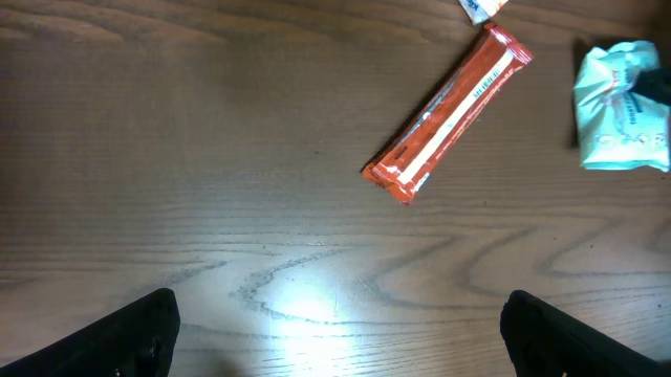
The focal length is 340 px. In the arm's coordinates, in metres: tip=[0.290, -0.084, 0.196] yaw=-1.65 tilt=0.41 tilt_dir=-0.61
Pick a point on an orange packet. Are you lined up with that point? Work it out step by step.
Orange packet: pixel (399, 171)
Going straight down, the gripper lands at: (285, 203)
Gap right in the picture ≈ 0.098 m
Gap up in the picture ≈ 0.029 m
Picture right, in the arm's axes = (cos(yaw), sin(yaw)) = (cos(-1.65), sin(-1.65)) = (-0.079, -0.997)
Picture up, in the arm's axes = (-sin(yaw), cos(yaw)) = (0.997, -0.079)
Move = gap right × picture right + gap up × picture up = 0.098 × (-0.079, -0.997) + 0.029 × (0.997, -0.079) = (0.021, -0.100) m
Goal = tip + move = (0.290, -0.084) + (0.021, -0.100) = (0.311, -0.184) m
Distance to move = √(0.021² + (-0.100)²) = 0.102 m
Lined up (within 0.02 m)? 0.102 ≥ 0.02, so no
